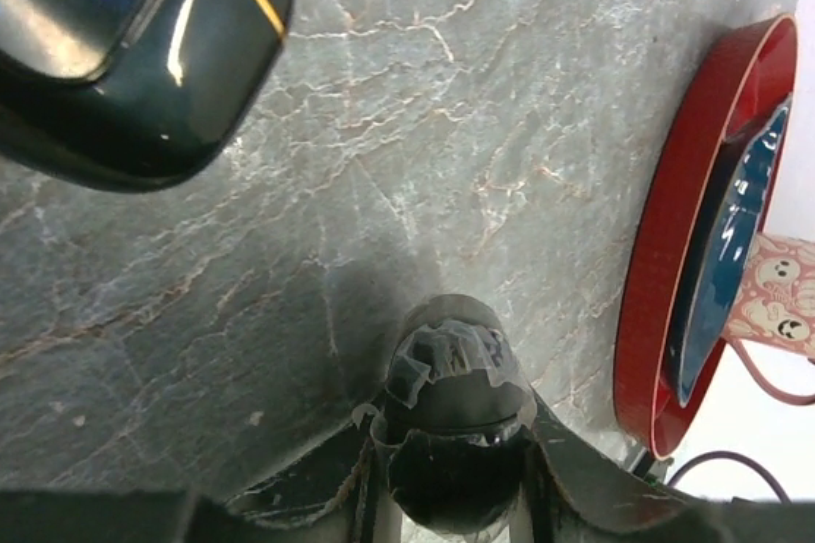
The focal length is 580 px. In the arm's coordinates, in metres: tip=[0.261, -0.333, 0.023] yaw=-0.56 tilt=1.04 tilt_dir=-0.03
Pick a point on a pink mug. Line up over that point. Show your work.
Pink mug: pixel (808, 299)
Where the gripper would land: (409, 373)
Error right in the image ≈ 0.347 m
Error up in the image ≈ -0.080 m, ignoring height (the point only appears above the landing spot because of the viewpoint)
Image right, in the arm's axes = (cos(yaw), sin(yaw)) = (cos(-0.56), sin(-0.56)) = (0.847, -0.531)
Image up, in the arm's axes = (-sin(yaw), cos(yaw)) = (0.531, 0.847)
Move = error right × image right + error up × image up = 0.347 × (0.847, -0.531) + (-0.080) × (0.531, 0.847) = (0.251, -0.252) m
New position = tip + move = (0.261, -0.333) + (0.251, -0.252) = (0.512, -0.585) m
Length of the move = √(0.251² + (-0.252)²) = 0.356 m
Already lined up (within 0.02 m)? 0.356 ≥ 0.02, so no
